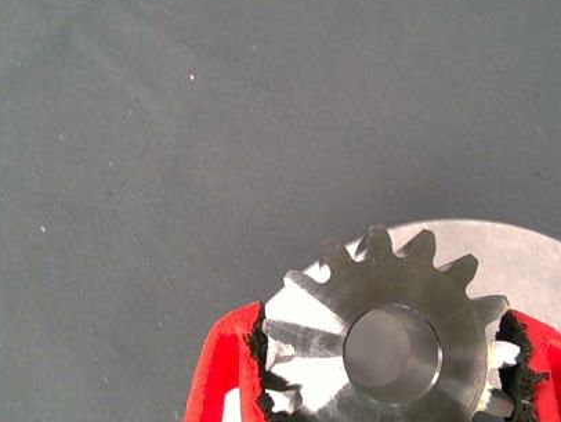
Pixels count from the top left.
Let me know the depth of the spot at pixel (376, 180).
5.9 inches

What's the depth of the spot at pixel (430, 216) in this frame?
5.7 inches

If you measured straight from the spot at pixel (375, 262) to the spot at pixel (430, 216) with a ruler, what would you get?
2.5 inches

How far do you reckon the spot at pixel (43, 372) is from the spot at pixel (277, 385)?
3.2 inches

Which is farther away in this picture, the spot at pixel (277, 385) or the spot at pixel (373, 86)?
the spot at pixel (373, 86)

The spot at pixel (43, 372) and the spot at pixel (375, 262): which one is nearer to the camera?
the spot at pixel (375, 262)

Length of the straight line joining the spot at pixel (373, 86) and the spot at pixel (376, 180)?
1.1 inches

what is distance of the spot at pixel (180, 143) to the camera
6.0 inches

